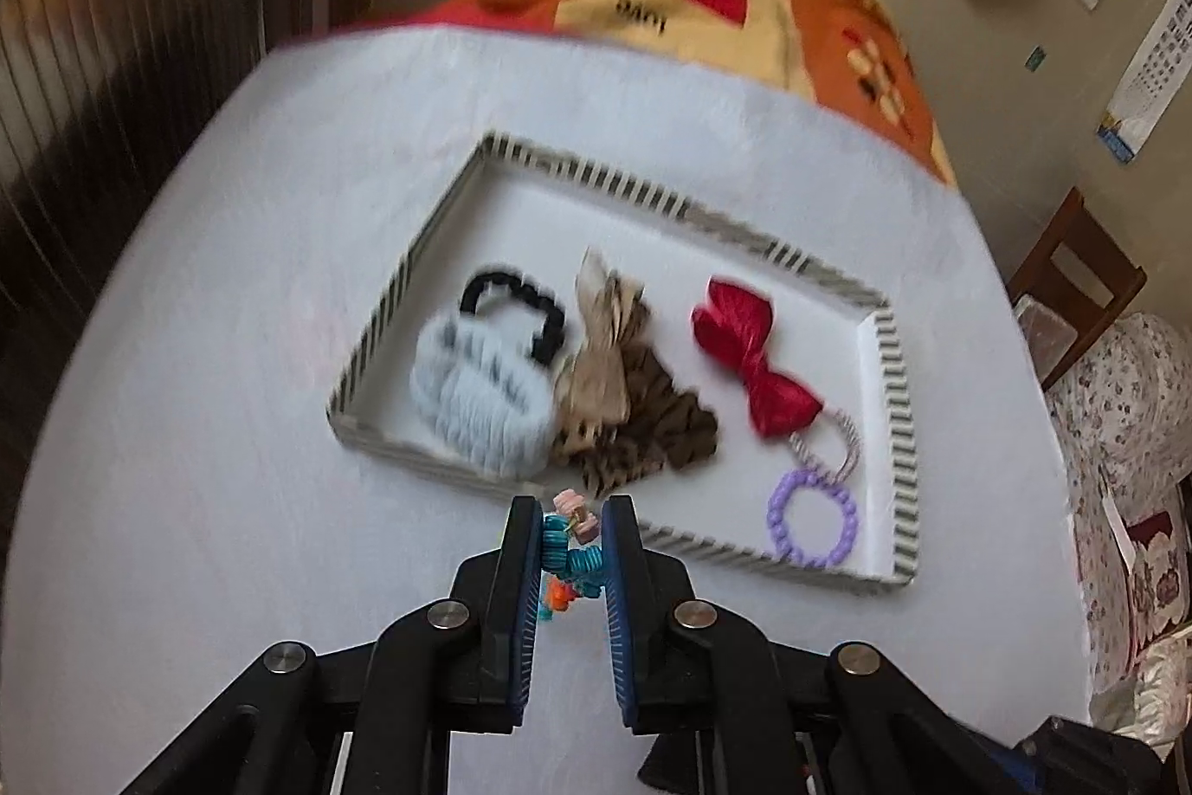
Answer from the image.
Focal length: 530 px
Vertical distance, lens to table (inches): 10.0
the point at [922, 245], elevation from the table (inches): 1.0
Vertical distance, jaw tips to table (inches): 5.0
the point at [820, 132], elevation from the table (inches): 2.4
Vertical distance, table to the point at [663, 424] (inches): 0.8
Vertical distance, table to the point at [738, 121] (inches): 1.9
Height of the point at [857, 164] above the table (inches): 2.1
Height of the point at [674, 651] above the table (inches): 6.8
